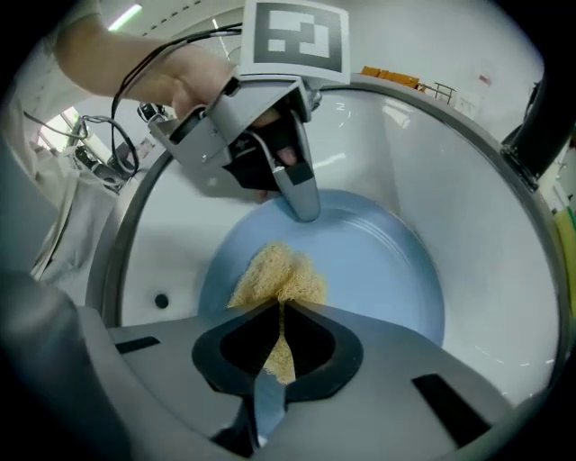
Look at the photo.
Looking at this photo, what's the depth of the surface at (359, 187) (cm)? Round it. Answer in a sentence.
It's 18cm away.
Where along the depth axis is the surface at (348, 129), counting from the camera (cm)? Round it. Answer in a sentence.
Its depth is about 17cm.
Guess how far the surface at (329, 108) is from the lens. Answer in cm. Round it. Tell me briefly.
Estimated at 17cm.
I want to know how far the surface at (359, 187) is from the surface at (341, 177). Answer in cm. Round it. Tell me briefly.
Estimated: 3cm.
